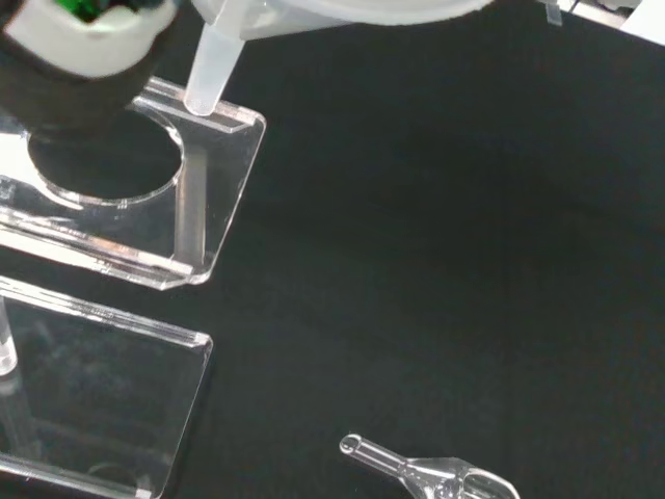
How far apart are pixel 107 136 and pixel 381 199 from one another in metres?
0.202

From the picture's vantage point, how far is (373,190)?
0.486m

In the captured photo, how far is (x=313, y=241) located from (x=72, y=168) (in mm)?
165

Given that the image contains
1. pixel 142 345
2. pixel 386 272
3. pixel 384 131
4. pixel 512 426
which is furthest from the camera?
pixel 384 131

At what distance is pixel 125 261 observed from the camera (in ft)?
0.586

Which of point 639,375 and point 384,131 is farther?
point 384,131

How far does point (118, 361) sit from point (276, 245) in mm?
128

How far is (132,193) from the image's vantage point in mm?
421

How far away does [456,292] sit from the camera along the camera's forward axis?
17.63 inches

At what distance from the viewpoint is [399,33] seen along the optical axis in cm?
63.0

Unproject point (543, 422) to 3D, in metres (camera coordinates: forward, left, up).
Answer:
(0.403, -0.131, -0.109)

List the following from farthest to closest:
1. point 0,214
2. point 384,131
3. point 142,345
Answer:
point 384,131
point 142,345
point 0,214

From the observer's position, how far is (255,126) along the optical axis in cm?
21.9

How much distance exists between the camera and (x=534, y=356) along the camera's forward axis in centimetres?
43.3

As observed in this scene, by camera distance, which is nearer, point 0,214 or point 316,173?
point 0,214

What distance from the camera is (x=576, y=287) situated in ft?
1.584

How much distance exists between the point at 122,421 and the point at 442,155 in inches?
13.04

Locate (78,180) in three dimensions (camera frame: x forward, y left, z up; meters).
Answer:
(0.415, 0.167, 0.046)

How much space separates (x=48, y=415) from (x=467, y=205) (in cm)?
33.1

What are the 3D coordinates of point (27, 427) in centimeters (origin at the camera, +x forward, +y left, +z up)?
(31.7, 15.2, -8.8)

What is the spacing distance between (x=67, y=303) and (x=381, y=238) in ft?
0.698

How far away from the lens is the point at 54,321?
35.3cm

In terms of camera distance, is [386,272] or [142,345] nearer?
[142,345]
